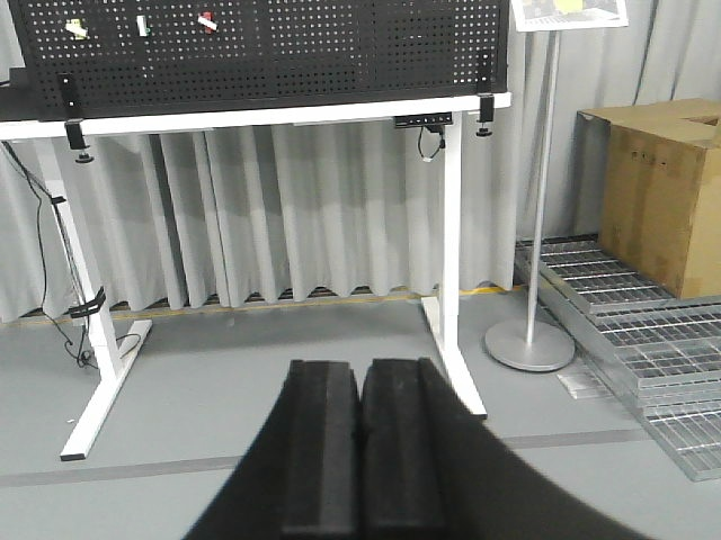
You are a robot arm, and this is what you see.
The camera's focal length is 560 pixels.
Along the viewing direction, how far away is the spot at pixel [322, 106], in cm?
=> about 119.1 centimeters
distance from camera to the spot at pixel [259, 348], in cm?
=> about 188.6 centimeters
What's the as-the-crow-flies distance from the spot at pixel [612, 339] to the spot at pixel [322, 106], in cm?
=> about 106.8 centimeters
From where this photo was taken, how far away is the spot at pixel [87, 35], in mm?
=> about 1099 millimeters
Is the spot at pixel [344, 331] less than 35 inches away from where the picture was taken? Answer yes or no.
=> no
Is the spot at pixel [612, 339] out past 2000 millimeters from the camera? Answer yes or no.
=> no
